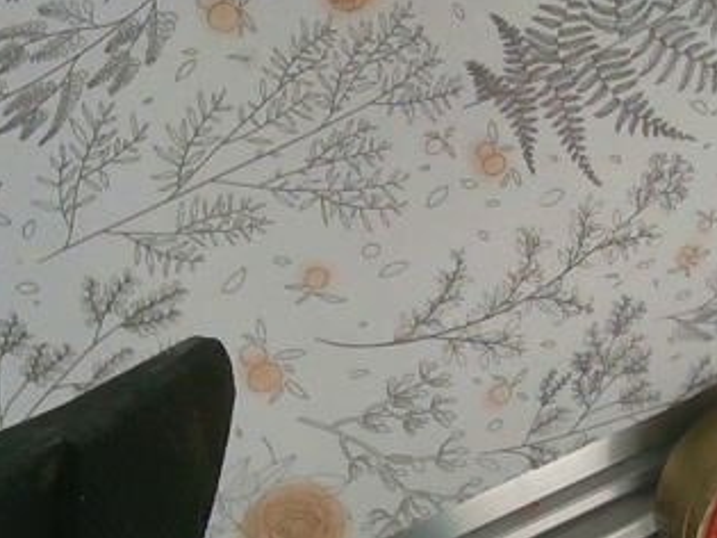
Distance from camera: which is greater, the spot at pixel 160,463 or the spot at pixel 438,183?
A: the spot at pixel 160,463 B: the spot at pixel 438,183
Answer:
B
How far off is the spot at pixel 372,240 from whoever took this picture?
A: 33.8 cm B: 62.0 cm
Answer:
A
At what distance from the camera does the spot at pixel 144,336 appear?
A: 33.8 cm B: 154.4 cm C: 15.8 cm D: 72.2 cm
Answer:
A
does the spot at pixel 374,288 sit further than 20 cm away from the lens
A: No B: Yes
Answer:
B
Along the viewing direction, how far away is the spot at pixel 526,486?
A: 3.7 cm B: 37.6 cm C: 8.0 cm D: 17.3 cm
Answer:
B
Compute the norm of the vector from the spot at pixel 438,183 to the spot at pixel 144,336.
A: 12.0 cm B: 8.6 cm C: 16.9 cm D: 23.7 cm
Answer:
A
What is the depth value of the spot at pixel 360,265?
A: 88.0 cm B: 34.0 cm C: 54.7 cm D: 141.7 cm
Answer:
B
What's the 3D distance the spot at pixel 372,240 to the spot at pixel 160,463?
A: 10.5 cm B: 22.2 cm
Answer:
B
